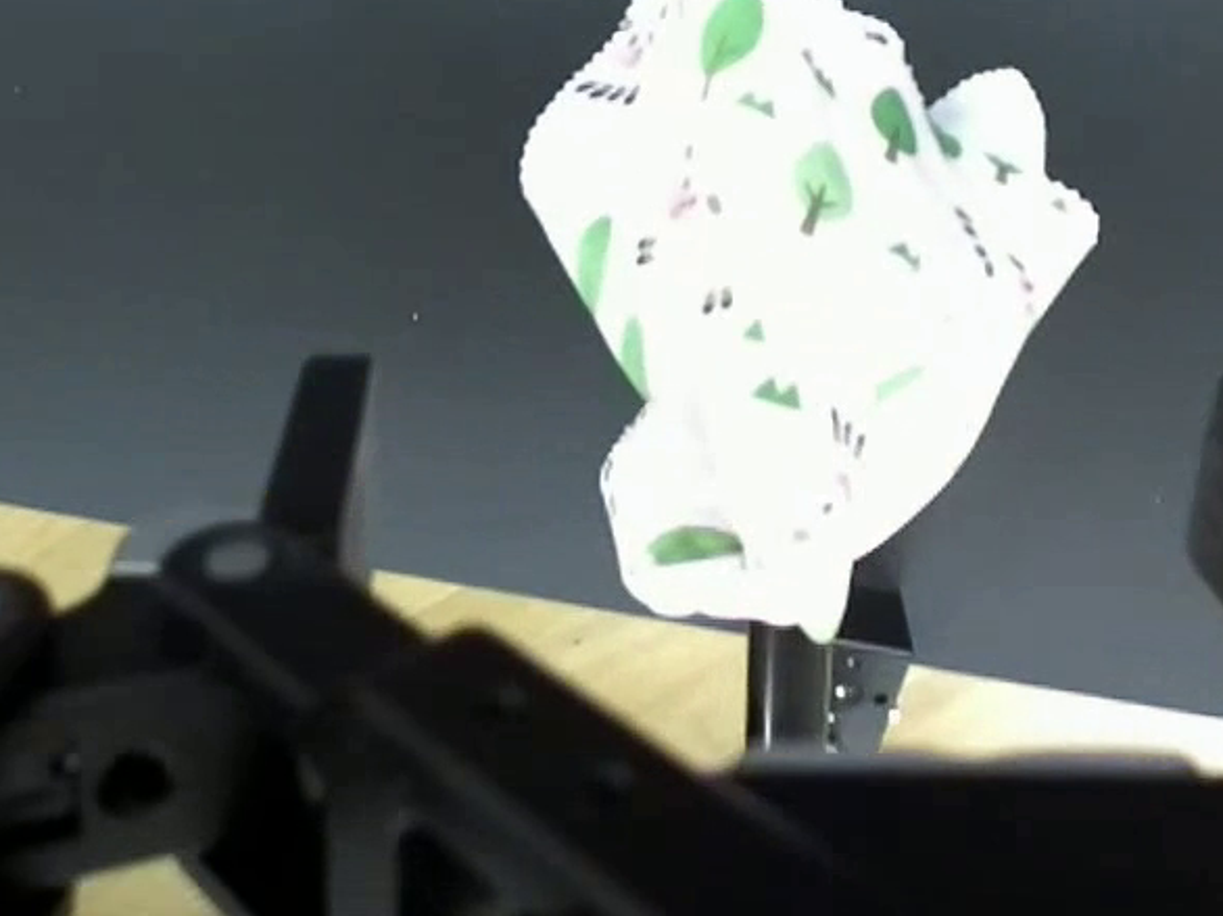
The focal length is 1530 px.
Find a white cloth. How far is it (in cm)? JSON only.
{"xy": [819, 232], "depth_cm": 25.5}
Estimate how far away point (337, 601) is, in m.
0.110
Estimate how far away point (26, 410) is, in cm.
62.3
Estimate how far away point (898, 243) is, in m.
0.259
